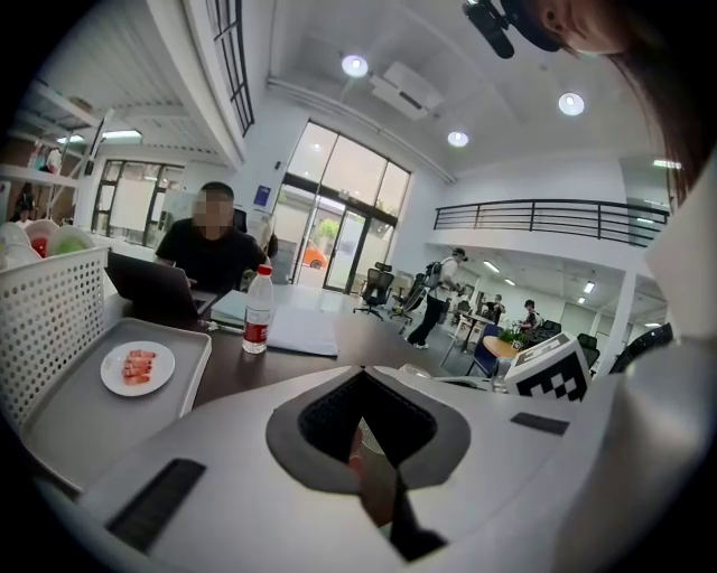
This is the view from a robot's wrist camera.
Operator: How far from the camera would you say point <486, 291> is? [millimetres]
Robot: 4950 millimetres
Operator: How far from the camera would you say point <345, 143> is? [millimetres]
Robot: 3762 millimetres
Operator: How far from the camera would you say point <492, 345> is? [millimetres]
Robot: 1087 millimetres
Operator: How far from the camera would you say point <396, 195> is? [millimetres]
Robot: 4618 millimetres
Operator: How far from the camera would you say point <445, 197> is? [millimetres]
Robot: 4752 millimetres
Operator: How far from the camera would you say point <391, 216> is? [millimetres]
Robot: 4704 millimetres
